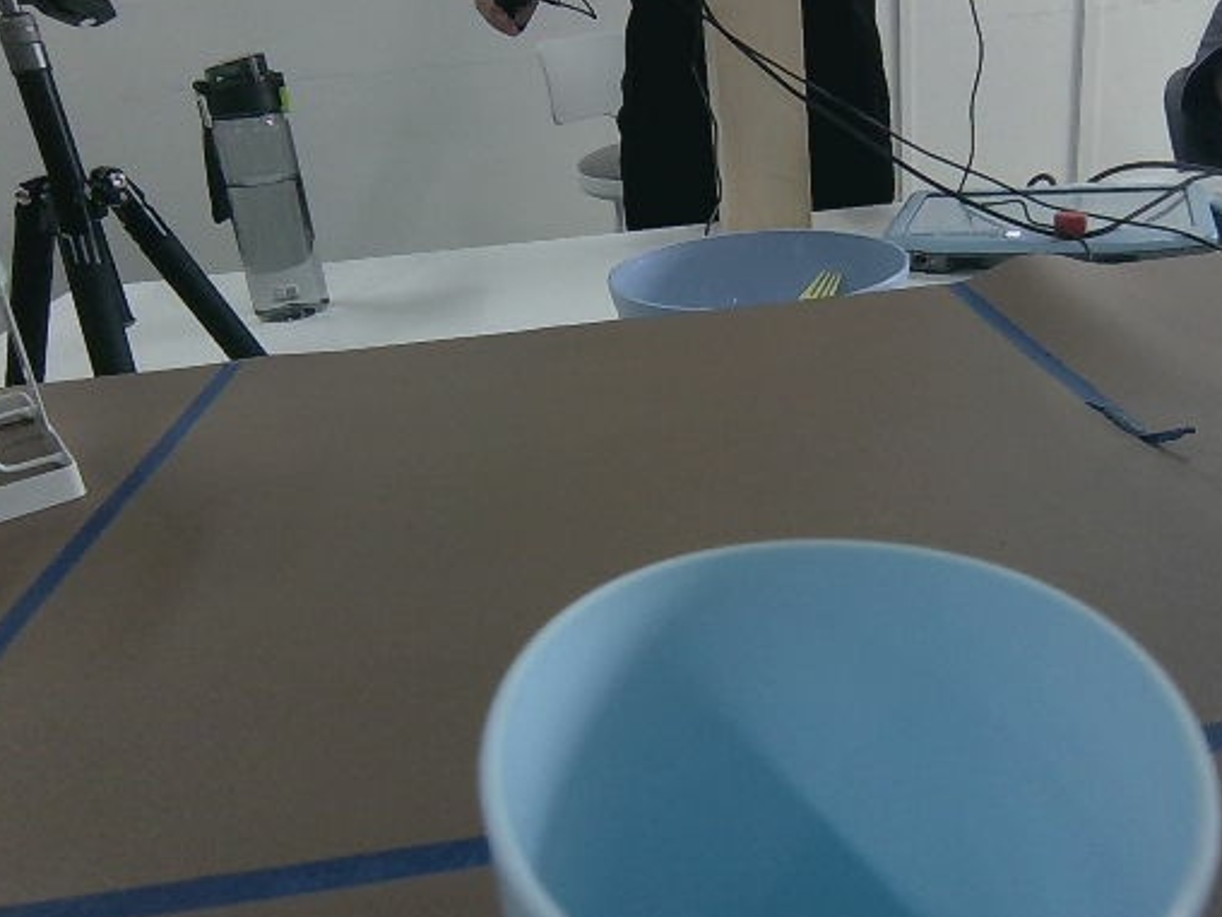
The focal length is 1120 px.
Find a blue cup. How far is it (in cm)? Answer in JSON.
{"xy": [763, 783], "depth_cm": 16.9}
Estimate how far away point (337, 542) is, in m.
0.401
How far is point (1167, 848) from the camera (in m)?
0.130
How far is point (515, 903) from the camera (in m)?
0.110
